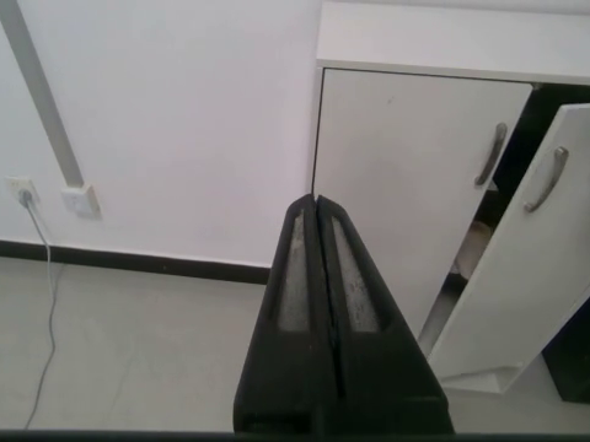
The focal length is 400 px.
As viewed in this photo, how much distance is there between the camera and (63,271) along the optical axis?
110.2 centimetres

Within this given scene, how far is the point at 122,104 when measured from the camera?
0.80m

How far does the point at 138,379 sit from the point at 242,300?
0.31m

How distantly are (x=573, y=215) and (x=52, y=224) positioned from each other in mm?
1122

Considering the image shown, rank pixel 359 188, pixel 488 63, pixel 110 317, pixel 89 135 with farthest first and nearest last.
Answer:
pixel 110 317 → pixel 89 135 → pixel 359 188 → pixel 488 63

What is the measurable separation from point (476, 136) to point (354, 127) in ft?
0.48

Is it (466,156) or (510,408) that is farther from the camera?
(510,408)

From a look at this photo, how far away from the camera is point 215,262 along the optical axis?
1083 millimetres

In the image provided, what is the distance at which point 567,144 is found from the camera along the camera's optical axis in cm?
49.6

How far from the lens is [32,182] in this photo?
0.95m

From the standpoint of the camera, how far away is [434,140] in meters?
0.50

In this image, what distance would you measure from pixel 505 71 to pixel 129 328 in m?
0.95

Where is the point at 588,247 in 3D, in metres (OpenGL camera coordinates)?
(0.425, -0.039, -0.599)

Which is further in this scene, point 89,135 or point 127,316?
point 127,316

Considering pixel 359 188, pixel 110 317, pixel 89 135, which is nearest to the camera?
pixel 359 188

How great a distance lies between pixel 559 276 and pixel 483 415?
44.4 centimetres

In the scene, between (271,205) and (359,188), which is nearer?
(359,188)

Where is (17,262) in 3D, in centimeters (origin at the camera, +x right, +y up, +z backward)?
(-78.5, -11.7, -111.6)

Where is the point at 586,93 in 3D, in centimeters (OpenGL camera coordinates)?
(33.2, 14.5, -47.2)

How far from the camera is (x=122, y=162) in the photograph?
89.0 cm

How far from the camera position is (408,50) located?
0.47m

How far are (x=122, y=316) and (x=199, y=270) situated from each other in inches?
8.89

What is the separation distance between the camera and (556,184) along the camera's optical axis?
1.732 ft
